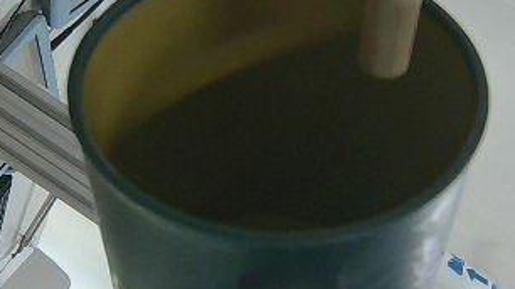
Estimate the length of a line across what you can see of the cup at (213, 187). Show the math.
True span ~ 6.8 cm
Opposite edges: (83, 145), (438, 260)
Span in the image = sqrt((438 - 83)**2 + (260 - 145)**2) = 373 px
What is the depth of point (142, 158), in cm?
19.8
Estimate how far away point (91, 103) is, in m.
0.166
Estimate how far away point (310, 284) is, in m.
0.124
